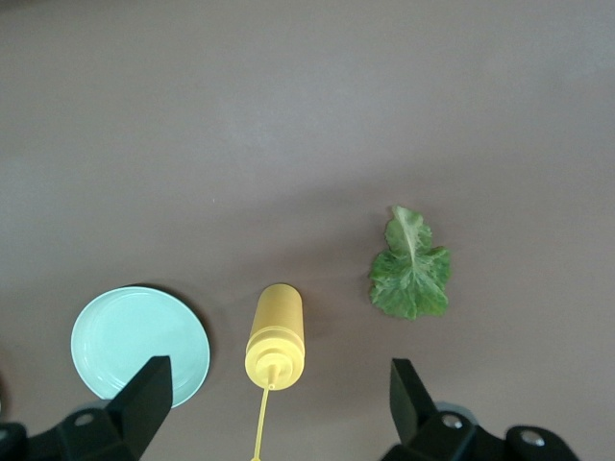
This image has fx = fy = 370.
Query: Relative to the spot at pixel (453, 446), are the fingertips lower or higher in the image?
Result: The fingertips are higher in the image.
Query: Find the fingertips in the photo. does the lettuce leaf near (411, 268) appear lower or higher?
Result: In the photo, the lettuce leaf near (411, 268) appears higher than the fingertips.
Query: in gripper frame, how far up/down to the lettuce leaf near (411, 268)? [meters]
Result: The TCP, moving up or down in the tool frame to center on the lettuce leaf near (411, 268), needs to go 0.032 meters down.
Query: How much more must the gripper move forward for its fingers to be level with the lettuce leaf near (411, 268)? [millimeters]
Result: Something like 351 millimeters.
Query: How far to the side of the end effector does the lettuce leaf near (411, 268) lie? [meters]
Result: Roughly 0.156 meters to the right for the lettuce leaf near (411, 268).
